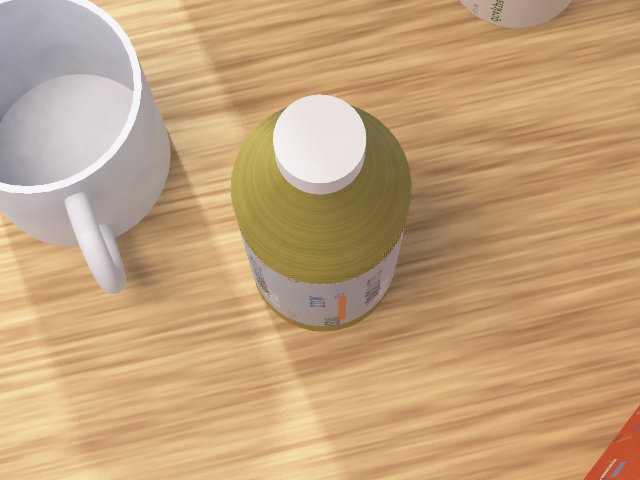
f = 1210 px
Query: Please tell me the depth of the mug located at x=72, y=127 as seen from the camera. Round it.
Result: About 57 centimeters.
Query: Tell me which of pixel x=124, y=38 and the bottle located at x=321, y=211 is more distant from the lens.
Result: Pixel x=124, y=38.
Query: I want to know how far pixel x=57, y=38 is from the camera. Round it.
Result: About 54 centimeters.
Query: does the camera sit more than 80 centimeters from pixel x=547, y=41
Result: No.
Query: If I drew a straight line from the mug located at x=72, y=127 to pixel x=124, y=38, how long would it be? Round it.
Result: About 9 centimeters.
Query: Estimate how far from the lens pixel x=573, y=335 is. Round it.
Result: About 55 centimeters.
